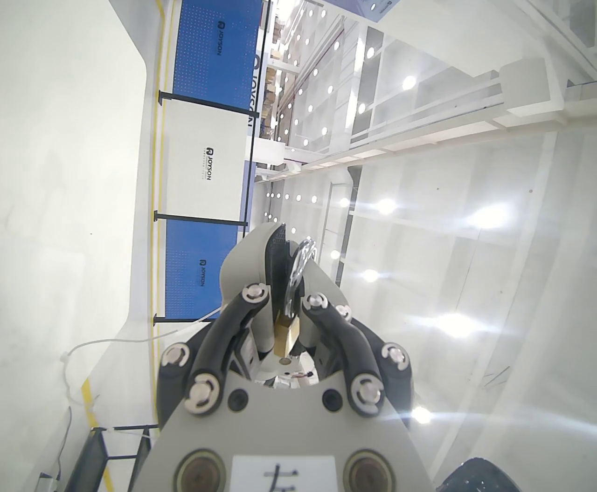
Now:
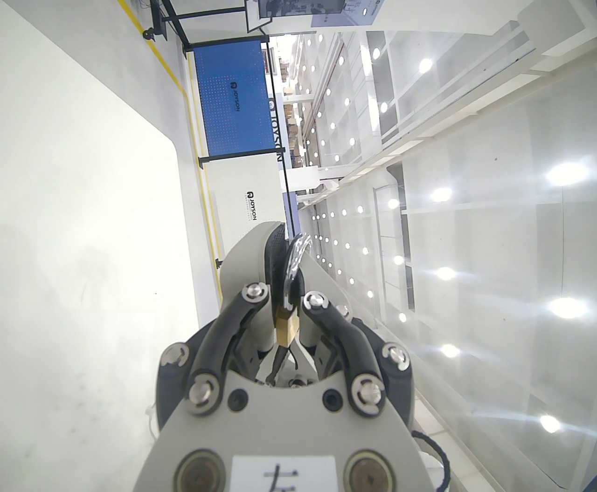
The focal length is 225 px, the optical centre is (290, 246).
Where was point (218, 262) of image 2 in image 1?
[157, 214]
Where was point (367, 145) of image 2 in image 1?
[336, 139]
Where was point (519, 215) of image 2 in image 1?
[441, 241]
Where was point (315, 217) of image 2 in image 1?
[270, 194]
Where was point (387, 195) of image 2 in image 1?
[341, 193]
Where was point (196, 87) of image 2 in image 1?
[177, 11]
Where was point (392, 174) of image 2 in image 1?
[351, 175]
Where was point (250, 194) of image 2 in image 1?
[209, 150]
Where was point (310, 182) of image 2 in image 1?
[274, 158]
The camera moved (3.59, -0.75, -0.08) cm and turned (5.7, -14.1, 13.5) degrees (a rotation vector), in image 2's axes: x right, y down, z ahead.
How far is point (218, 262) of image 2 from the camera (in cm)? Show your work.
Match in image 1: (157, 214)
Lens distortion: small
Without the rotation = (157, 214) rotated by (-5.7, 14.1, -13.5) degrees = (222, 261)
Shift in x = 222 - 218 = 4 px, too small to triangulate
Depth ≈ 313.1 cm
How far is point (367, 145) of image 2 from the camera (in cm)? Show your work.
Match in image 1: (336, 139)
Lens distortion: small
Without the rotation = (336, 139) rotated by (-5.7, 14.1, -13.5) degrees = (369, 145)
Shift in x = 369 - 367 = 2 px, too small to triangulate
Depth ≈ 695.0 cm
